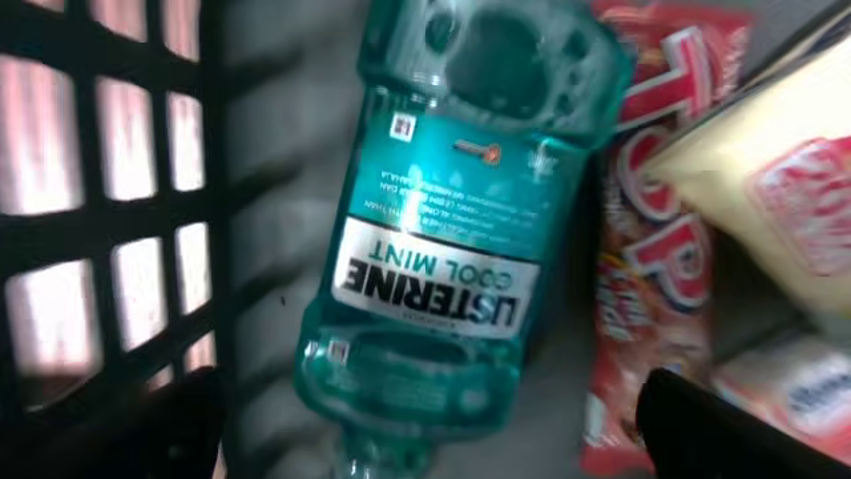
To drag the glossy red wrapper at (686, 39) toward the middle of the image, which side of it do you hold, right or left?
left

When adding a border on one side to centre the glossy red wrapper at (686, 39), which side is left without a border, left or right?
left

